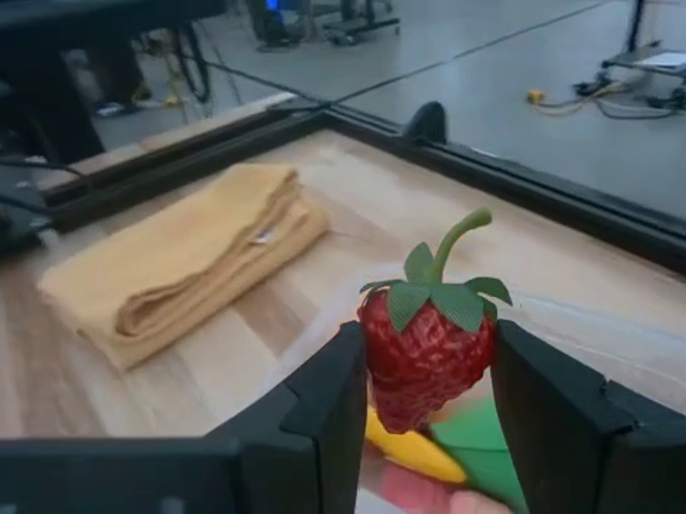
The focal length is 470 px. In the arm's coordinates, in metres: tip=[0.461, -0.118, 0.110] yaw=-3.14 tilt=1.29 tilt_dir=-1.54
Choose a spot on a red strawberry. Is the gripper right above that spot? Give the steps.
Red strawberry: at (425, 347)
Going straight down, the gripper lands at: (428, 339)
Error right in the image ≈ -0.001 m
Error up in the image ≈ -0.009 m
Image right, in the arm's axes = (cos(yaw), sin(yaw)) = (cos(-3.14), sin(-3.14)) = (-1.000, -0.002)
Image up, in the arm's axes = (-sin(yaw), cos(yaw)) = (0.002, -1.000)
Move = error right × image right + error up × image up = -0.001 × (-1.000, -0.002) + (-0.009) × (0.002, -1.000) = (0.001, 0.009) m
Target = tip + move = (0.461, -0.118) + (0.001, 0.009) = (0.462, -0.109) m
Length of the move = √(0.001² + 0.009²) = 0.009 m
Lined up (within 0.02 m)? 0.009 < 0.02, so yes
